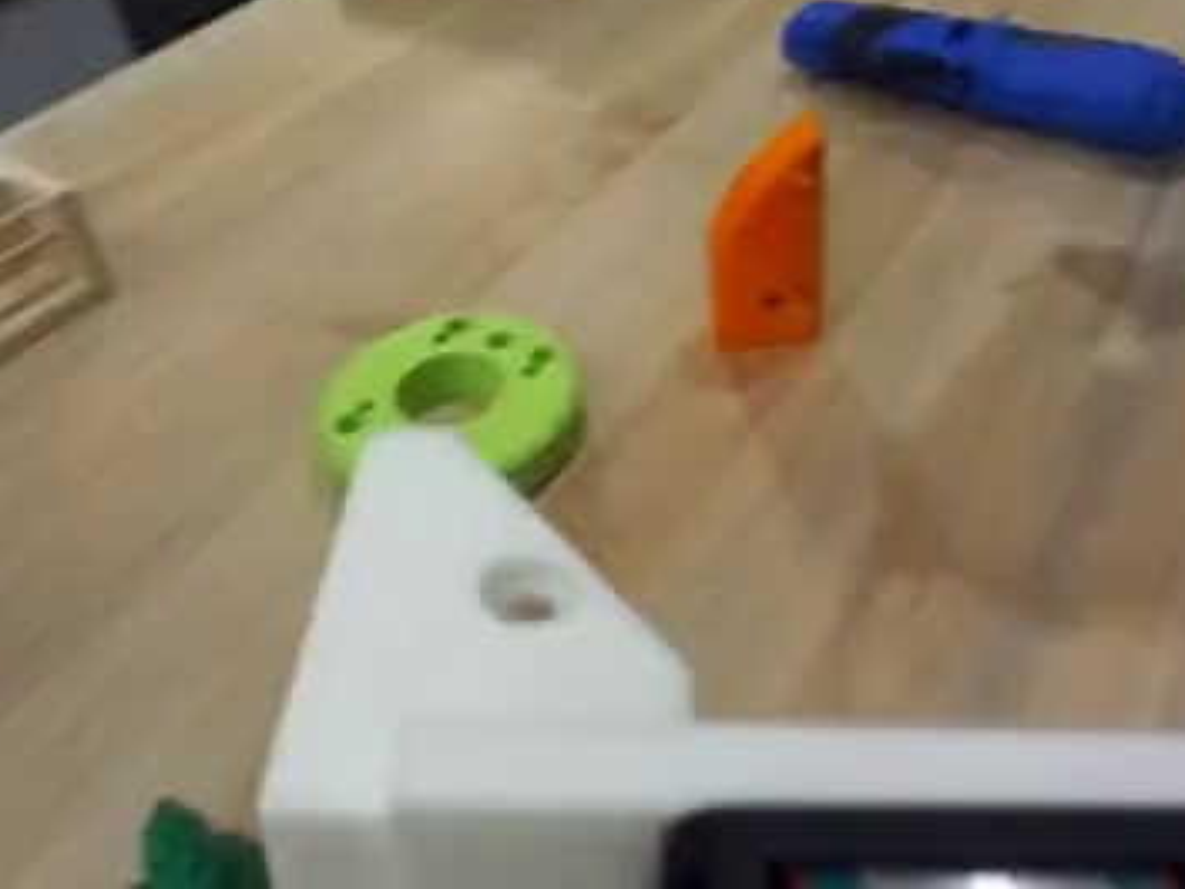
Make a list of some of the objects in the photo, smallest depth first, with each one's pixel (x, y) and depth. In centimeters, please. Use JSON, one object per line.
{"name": "green plastic ring", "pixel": [508, 387], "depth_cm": 41.6}
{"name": "orange plastic part", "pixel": [767, 226], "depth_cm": 42.4}

